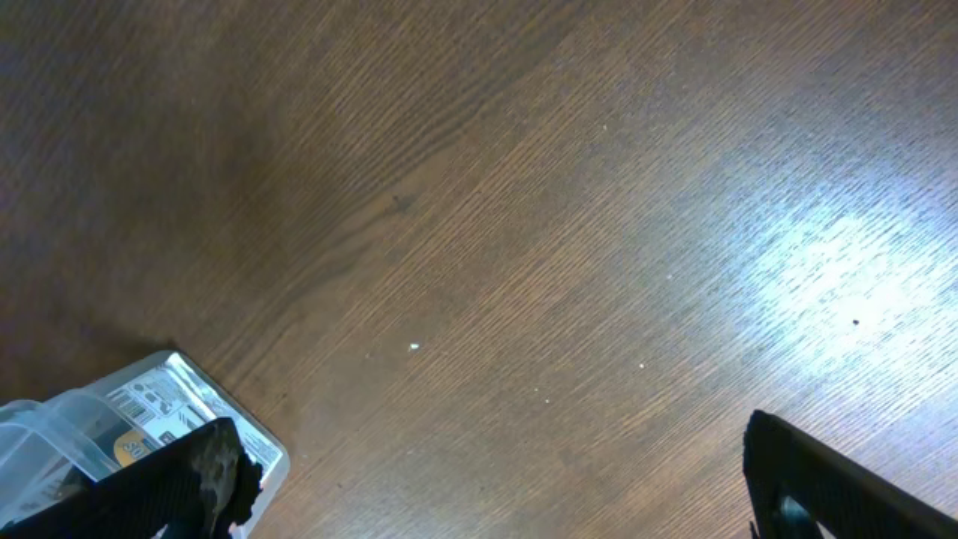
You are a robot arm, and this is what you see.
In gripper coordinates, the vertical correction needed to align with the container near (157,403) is 4.1 in down.
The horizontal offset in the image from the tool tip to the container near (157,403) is 6.8 in left.
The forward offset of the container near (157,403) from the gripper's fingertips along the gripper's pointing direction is 5.3 in.
